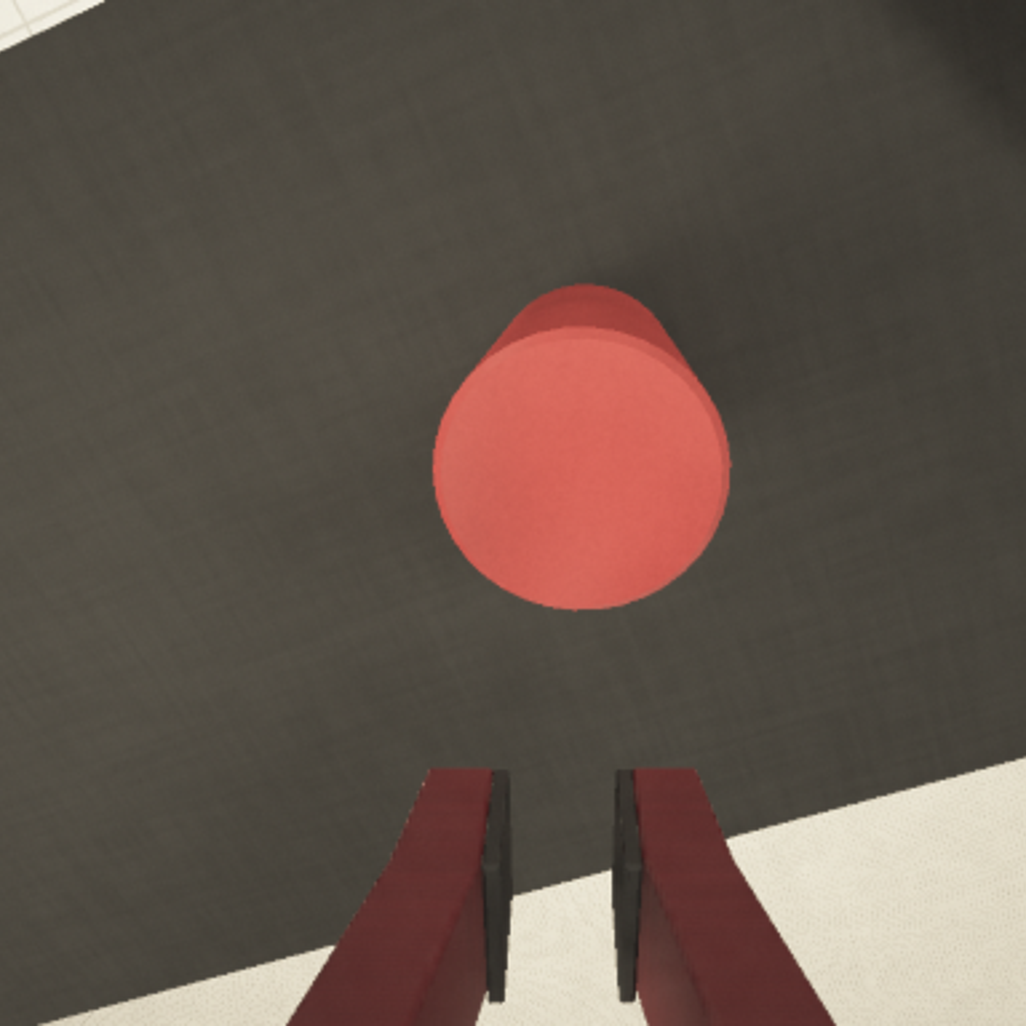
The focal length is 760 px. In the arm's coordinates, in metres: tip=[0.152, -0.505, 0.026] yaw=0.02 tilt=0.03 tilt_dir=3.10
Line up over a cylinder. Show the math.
Cylinder: at (581, 455)
Where the gripper would land: (575, 554)
Error right in the picture: about 0.002 m
Error up in the picture: about 0.050 m
Picture right, in the arm's axes = (cos(yaw), sin(yaw)) = (cos(0.02), sin(0.02)) = (1.000, 0.020)
Picture up, in the arm's axes = (-sin(yaw), cos(yaw)) = (-0.020, 1.000)
Move = error right * picture right + error up * picture up = 0.002 * (1.000, 0.020) + 0.050 * (-0.020, 1.000) = (0.001, 0.050) m
Target = tip + move = (0.152, -0.505) + (0.001, 0.050) = (0.153, -0.455) m
Distance to move = sqrt(0.001^2 + 0.050^2) = 0.050 m
Lined up to begin with (within 0.02 m)? 0.050 >= 0.02, so no
